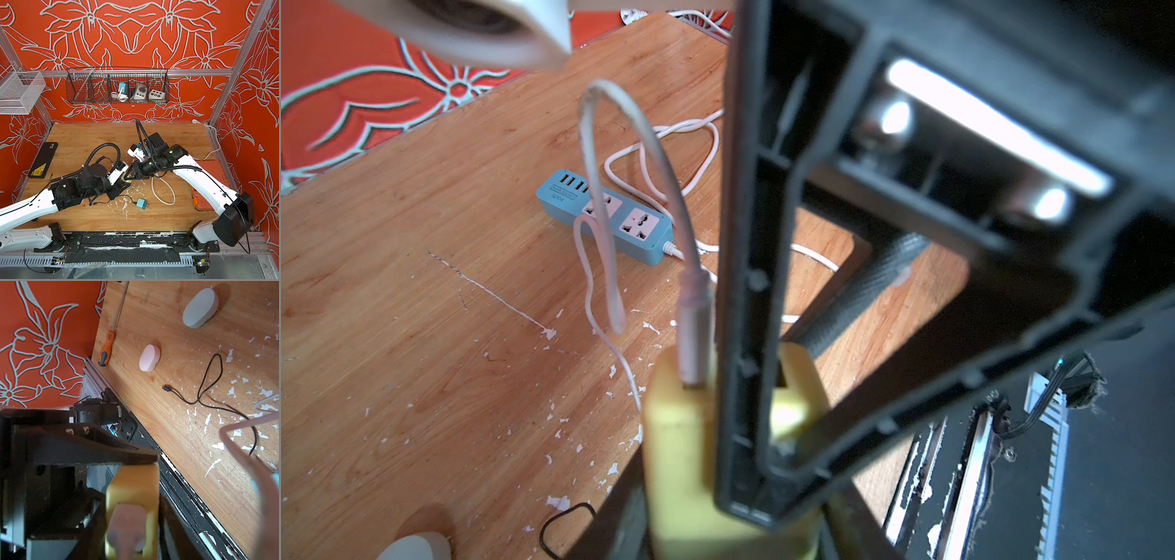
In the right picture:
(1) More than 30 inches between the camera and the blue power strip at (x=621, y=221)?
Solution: no
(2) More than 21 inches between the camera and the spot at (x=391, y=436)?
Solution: no
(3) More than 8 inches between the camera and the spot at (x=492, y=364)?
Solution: yes
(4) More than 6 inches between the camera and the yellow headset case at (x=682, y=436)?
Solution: no
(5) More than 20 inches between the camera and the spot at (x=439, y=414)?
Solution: no
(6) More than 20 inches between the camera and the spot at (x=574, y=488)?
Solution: no
